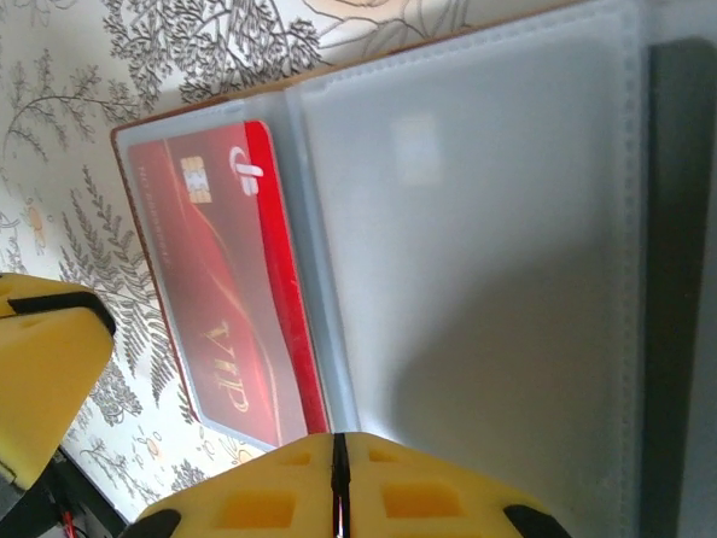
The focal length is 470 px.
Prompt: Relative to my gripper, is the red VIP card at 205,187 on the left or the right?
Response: For the red VIP card at 205,187, it's left.

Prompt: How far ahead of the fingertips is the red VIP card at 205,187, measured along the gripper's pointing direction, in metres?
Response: 0.039 m or so.

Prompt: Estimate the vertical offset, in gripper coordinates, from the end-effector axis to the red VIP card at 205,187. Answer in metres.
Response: Move 0.044 m up.

